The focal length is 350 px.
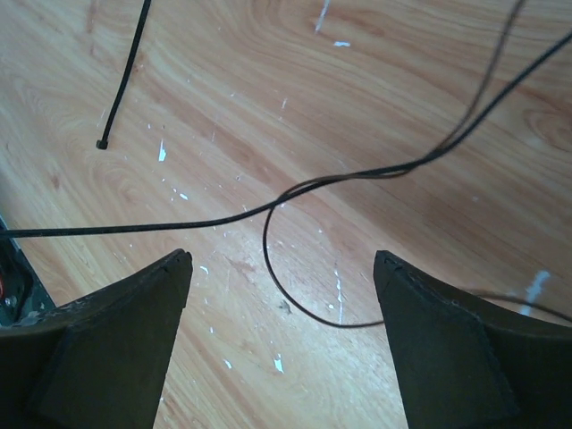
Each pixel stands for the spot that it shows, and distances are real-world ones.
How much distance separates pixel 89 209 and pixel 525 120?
0.348 meters

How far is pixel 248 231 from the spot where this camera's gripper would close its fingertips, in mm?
84

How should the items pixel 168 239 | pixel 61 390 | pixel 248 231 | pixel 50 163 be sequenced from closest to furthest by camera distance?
pixel 61 390, pixel 248 231, pixel 168 239, pixel 50 163

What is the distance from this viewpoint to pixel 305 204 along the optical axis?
0.681ft

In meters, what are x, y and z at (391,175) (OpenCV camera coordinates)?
(0.056, -0.019, 0.180)

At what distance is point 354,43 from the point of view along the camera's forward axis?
188mm

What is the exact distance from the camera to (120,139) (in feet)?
0.998

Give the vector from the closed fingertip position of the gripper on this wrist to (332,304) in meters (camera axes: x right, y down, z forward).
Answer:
(0.034, 0.033, 0.051)

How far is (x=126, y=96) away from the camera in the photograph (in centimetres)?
29.9

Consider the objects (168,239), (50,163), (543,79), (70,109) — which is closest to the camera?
(543,79)

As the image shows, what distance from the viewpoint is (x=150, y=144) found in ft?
0.927

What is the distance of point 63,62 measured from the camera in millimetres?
354

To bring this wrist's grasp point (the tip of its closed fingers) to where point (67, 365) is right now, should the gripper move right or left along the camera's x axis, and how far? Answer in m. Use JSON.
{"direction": "left", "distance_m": 0.036}

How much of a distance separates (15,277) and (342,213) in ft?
1.404

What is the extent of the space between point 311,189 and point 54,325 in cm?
15.4

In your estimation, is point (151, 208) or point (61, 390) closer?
point (61, 390)

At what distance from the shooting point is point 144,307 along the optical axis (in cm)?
10.3

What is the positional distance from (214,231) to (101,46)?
21.6 cm

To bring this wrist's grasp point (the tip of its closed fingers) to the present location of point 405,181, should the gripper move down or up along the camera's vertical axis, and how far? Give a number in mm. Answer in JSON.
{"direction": "up", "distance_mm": 35}

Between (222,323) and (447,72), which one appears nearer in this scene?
(447,72)

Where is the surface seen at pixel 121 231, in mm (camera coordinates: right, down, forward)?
(-143, 17, 306)

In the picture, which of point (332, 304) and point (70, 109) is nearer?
point (332, 304)

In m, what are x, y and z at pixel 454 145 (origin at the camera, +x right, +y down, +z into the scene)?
(0.081, -0.032, 0.164)

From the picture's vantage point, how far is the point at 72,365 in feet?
0.226

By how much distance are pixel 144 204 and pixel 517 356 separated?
27.9 centimetres

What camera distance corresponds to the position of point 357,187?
0.190 metres

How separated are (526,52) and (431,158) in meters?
0.058
